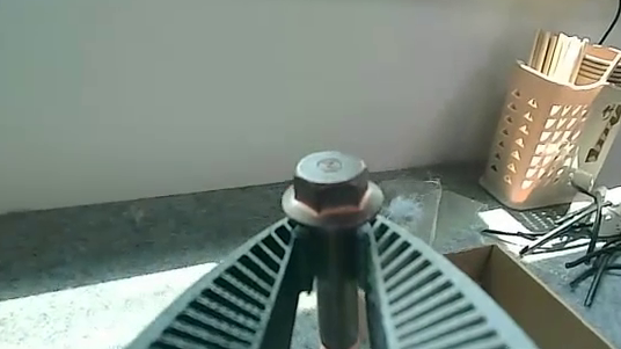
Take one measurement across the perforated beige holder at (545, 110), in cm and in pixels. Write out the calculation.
Actual size ≈ 9.2 cm
Edges: (499, 124), (577, 147)
Size in the image = √((577 - 499)² + (147 - 124)²) = 81 px
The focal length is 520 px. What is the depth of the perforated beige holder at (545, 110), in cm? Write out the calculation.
Depth = focal length × actual size / size in the image = 520 × 9.2 / 81 = 59.1 cm
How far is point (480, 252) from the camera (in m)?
0.437
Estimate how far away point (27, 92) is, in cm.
41.3
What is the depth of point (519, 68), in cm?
57.6
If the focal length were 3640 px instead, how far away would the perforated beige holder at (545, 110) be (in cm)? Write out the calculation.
Depth = focal length × actual size / size in the image = 3640 × 9.2 / 81 = 413.4 cm
